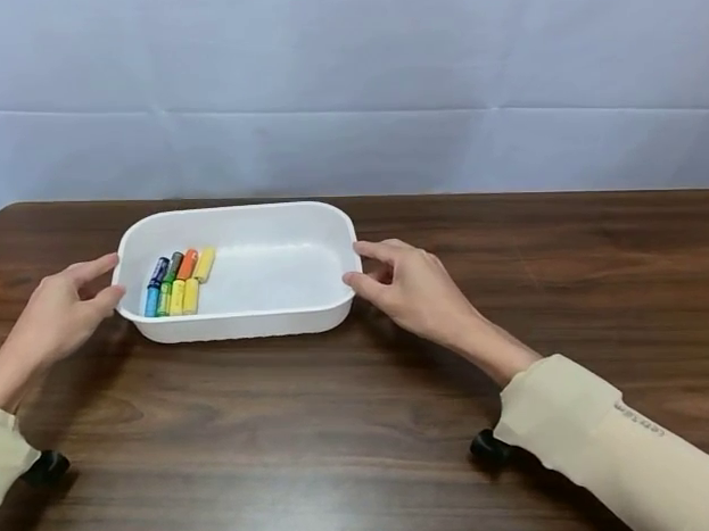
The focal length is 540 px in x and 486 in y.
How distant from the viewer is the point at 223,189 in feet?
2.24

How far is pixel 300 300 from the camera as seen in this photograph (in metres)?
0.58

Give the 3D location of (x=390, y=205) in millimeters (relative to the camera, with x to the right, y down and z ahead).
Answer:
(46, -88, 725)

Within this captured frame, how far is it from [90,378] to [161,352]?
0.07 meters

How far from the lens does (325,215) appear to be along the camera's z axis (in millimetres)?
646

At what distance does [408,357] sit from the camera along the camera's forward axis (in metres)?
0.55

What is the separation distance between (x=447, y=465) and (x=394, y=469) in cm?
4.5

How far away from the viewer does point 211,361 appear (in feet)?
1.76

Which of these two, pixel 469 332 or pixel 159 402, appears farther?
pixel 159 402

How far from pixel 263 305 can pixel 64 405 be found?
225 millimetres

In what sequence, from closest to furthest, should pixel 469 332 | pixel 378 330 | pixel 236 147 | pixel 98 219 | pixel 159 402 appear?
pixel 469 332, pixel 159 402, pixel 378 330, pixel 236 147, pixel 98 219

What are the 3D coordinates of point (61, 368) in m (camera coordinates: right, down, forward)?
(-0.298, 0.117, 0.523)

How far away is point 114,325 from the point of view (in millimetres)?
564

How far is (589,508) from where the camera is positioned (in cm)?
44.7

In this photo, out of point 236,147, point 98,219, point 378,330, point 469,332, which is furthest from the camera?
point 98,219

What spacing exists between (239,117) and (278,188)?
124 mm

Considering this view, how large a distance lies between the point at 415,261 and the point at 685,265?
0.34 metres

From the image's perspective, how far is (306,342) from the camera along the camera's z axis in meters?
0.56

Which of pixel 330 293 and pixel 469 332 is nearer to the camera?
pixel 469 332

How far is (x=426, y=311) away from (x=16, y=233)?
21.55 inches

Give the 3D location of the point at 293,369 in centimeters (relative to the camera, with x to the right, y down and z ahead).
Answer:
(-6.1, 11.5, 53.3)

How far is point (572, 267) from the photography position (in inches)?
24.55

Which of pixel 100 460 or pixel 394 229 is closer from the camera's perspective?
pixel 100 460
